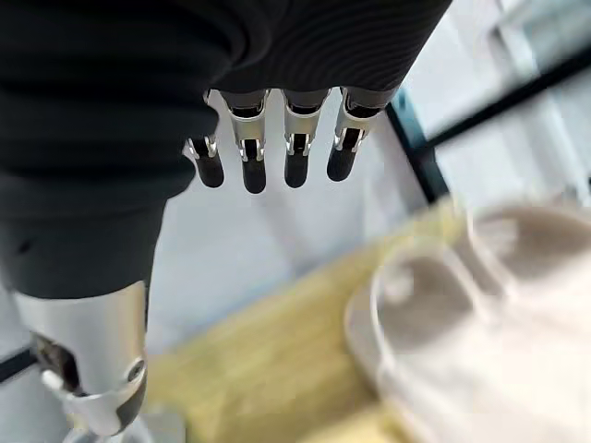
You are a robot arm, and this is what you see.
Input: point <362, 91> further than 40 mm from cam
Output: Yes.
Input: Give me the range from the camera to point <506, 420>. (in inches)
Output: 4.5
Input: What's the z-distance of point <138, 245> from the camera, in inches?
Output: 2.5
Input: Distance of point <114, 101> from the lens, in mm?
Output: 46
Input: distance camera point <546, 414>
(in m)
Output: 0.110
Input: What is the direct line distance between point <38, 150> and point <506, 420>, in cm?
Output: 16.9
